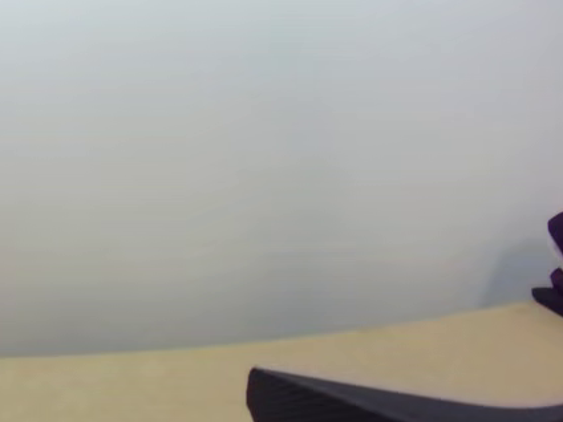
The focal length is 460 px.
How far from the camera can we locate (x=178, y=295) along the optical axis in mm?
670

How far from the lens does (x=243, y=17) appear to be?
687mm

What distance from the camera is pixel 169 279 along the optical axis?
66.5 cm

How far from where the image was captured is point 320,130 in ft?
2.419

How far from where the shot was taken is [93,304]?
626mm

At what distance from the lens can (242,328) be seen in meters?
0.707

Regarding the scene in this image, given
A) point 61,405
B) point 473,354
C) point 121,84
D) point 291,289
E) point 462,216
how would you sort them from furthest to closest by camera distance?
point 462,216 > point 291,289 > point 121,84 > point 473,354 > point 61,405

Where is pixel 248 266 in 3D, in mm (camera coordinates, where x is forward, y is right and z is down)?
(706, -50, 84)

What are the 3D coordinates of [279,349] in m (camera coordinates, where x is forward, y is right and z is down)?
(0.559, 0.003, 0.170)

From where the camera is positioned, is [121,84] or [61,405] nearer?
[61,405]

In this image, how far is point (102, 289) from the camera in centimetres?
63.1

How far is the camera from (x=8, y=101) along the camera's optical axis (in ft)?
1.878

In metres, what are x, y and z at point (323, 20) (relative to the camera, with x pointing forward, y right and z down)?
(0.733, 0.091, -0.316)

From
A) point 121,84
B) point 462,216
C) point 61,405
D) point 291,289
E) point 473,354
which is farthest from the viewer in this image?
point 462,216

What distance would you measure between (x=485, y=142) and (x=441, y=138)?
0.123 m

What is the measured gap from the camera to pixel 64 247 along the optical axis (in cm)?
60.9

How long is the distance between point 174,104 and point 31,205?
26.1cm

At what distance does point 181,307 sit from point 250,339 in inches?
4.95

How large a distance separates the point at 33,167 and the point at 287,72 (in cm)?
41.9

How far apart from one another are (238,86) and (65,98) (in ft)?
0.853

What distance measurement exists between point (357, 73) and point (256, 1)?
0.201 metres

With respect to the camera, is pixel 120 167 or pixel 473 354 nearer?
pixel 473 354

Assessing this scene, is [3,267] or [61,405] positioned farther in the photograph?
[3,267]
